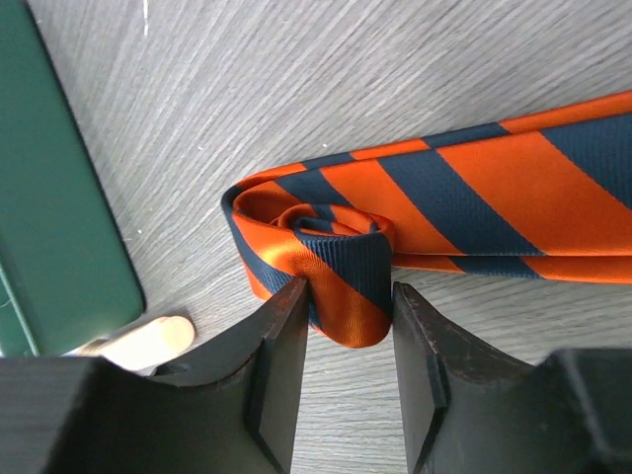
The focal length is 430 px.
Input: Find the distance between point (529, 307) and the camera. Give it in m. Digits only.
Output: 0.130
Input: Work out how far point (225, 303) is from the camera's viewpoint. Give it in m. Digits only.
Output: 0.276
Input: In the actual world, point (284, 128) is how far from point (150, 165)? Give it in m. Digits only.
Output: 0.142
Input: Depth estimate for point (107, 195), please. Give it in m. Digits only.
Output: 0.366
